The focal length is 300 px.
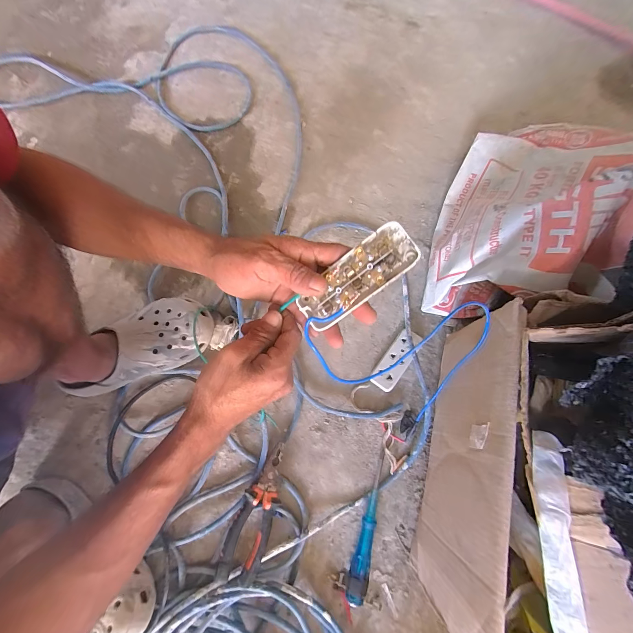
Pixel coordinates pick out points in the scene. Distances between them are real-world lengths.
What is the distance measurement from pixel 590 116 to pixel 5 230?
3.081 ft

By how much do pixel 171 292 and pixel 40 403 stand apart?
26.8 centimetres

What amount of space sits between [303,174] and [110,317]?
44.9 cm

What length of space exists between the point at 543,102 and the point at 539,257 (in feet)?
1.46

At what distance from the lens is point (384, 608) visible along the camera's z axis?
1.386ft

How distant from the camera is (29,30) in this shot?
0.67 metres

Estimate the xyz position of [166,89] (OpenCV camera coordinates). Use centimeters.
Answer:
(-32.3, -48.7, 64.4)

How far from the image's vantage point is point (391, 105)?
642 millimetres

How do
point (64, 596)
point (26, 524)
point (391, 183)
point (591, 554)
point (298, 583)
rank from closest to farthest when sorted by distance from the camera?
point (64, 596) → point (591, 554) → point (26, 524) → point (298, 583) → point (391, 183)

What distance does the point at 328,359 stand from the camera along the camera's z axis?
0.52 metres

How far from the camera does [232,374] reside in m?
0.25

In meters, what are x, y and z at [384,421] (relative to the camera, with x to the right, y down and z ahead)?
(0.109, 0.169, 0.480)

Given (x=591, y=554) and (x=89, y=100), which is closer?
(x=591, y=554)

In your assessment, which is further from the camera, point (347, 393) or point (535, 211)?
point (347, 393)

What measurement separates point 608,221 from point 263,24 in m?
0.81

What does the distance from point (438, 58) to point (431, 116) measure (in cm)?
13.8

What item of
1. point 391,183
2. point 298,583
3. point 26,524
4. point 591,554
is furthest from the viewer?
point 391,183

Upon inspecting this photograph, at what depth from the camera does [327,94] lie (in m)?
0.65

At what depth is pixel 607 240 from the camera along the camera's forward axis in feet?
1.27

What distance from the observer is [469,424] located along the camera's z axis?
0.35m

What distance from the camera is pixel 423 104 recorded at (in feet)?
2.06

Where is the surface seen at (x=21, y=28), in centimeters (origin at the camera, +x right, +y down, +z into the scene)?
(-66.2, -64.6, 67.1)

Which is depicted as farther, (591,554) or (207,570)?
(207,570)
